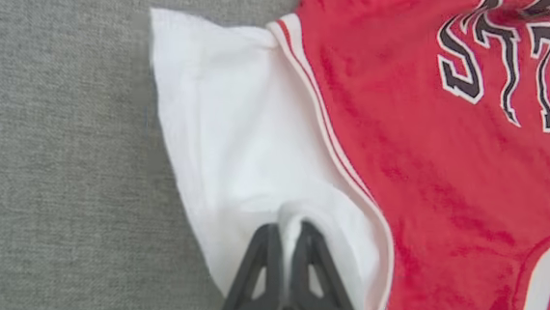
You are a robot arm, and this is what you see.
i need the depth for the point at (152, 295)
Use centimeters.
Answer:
15.7 cm
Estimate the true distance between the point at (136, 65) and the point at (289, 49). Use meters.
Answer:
0.059 m
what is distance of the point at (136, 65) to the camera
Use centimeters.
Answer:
17.4 cm
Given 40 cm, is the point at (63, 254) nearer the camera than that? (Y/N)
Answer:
Y
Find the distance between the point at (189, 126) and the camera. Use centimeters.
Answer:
15.3 cm
